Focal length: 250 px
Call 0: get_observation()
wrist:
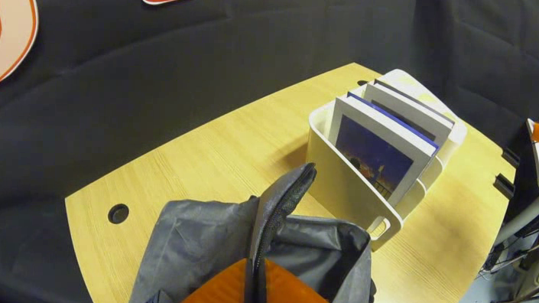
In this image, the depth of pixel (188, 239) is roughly forty centimetres.
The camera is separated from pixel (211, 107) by sixty-four centimetres.
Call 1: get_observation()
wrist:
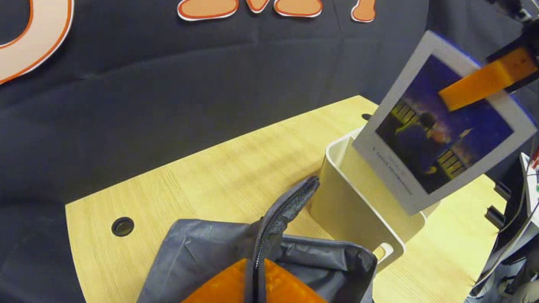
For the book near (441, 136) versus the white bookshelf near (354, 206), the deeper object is the white bookshelf.
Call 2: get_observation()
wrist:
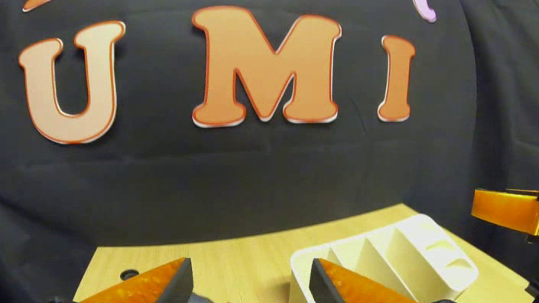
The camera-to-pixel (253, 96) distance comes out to fifty-seven centimetres.
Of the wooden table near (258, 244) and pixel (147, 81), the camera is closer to pixel (147, 81).
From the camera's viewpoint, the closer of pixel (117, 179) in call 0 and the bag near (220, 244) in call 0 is the bag near (220, 244) in call 0.
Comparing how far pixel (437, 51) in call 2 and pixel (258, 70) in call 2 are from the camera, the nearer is pixel (258, 70) in call 2.
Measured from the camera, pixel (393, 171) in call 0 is thirty-three centimetres away.
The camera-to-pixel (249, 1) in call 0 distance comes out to forty-six centimetres.
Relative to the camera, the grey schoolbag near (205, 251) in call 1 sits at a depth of forty centimetres.
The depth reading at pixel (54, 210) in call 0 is forty-five centimetres.
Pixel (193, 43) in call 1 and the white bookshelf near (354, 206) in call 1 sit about forty-six centimetres from each other.
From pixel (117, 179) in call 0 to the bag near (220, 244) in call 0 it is thirty-five centimetres.
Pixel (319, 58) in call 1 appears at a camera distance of sixty-nine centimetres.
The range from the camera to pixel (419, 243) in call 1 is forty-five centimetres.
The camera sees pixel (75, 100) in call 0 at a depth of thirty-five centimetres.
